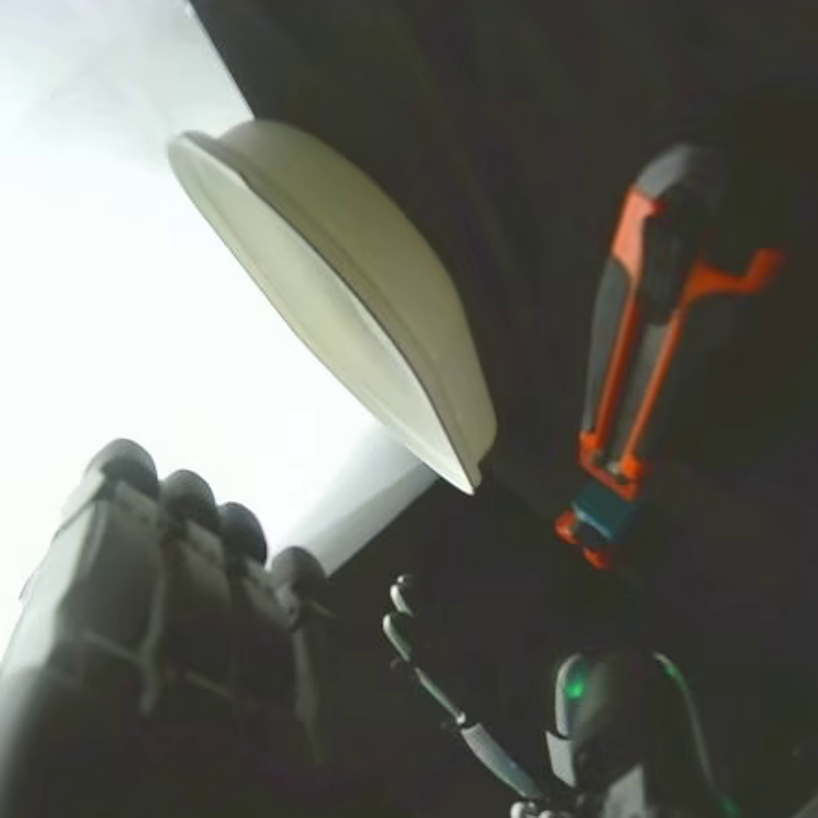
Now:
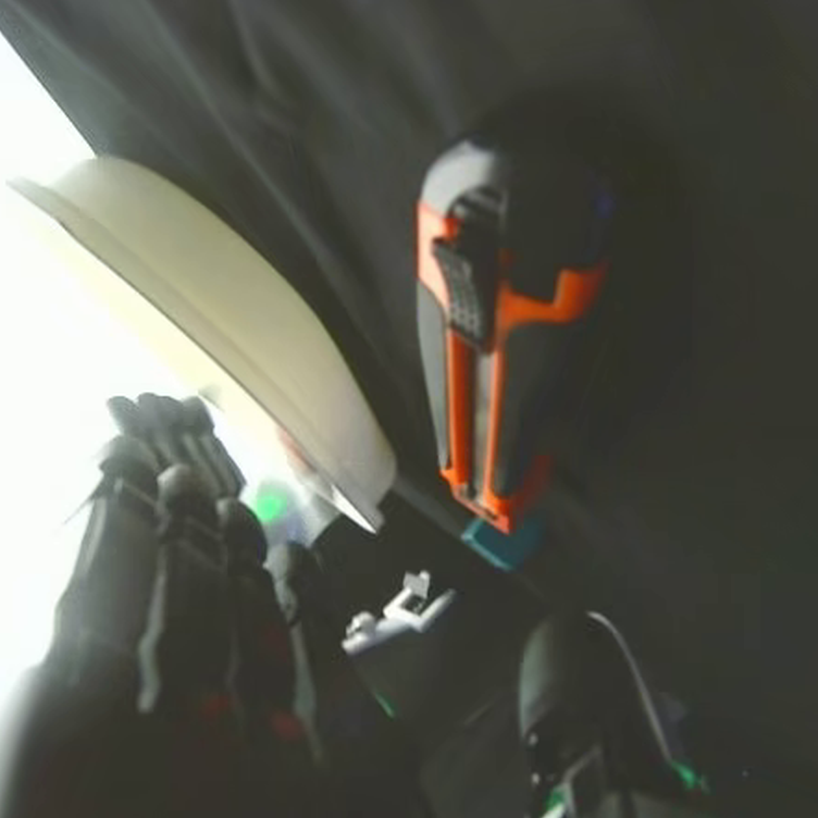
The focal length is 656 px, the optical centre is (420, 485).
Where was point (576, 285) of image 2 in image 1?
[769, 263]
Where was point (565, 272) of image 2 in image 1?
[762, 251]
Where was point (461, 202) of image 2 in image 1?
[677, 187]
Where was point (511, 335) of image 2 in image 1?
[695, 305]
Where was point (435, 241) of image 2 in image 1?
[646, 219]
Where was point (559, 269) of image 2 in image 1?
[757, 248]
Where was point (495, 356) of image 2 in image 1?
[672, 324]
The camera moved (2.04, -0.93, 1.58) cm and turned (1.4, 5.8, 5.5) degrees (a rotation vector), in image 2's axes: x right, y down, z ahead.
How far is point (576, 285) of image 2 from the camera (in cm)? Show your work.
In image 1: (769, 263)
Lens distortion: too large to triangulate
Depth by eye ≈ 9.2 cm
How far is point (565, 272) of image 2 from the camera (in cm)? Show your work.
In image 1: (762, 251)
Lens distortion: too large to triangulate
Depth by eye ≈ 9.0 cm
